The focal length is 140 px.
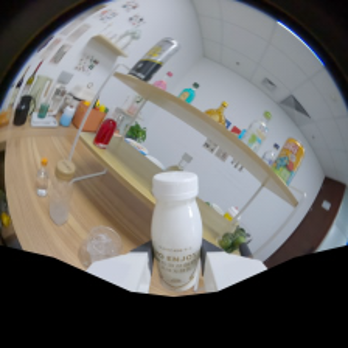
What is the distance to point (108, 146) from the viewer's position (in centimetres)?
30.7

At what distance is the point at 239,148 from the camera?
0.187m

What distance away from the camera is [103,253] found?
16.6cm

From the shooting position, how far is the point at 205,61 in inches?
67.41

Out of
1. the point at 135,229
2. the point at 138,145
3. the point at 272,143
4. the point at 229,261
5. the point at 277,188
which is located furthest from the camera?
the point at 272,143

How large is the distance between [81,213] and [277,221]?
9.090 feet

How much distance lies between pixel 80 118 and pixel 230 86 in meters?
2.170

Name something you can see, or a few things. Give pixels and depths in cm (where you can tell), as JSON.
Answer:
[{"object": "orange cap", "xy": [44, 162]}, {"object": "small green plant", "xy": [137, 132], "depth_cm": 141.8}, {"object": "wall shelf", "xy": [202, 125]}, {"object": "empty tall clear glass", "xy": [60, 204]}, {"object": "white milk bottle", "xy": [175, 226], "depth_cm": 8.9}, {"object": "wooden counter", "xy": [31, 226]}]

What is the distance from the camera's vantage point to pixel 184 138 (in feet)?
6.656

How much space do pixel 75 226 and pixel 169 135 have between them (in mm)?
1985

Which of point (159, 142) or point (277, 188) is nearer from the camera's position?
point (277, 188)

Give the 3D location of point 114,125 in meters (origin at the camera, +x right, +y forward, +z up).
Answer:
(-0.130, 0.261, 0.109)

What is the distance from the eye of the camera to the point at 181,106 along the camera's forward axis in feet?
0.649

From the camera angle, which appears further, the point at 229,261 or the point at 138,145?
the point at 138,145

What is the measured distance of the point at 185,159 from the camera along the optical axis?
0.238m

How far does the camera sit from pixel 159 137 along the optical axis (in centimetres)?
211.3

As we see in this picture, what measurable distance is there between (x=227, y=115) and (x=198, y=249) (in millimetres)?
2141

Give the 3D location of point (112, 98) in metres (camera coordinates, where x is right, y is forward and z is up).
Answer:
(-0.608, 1.087, 0.756)
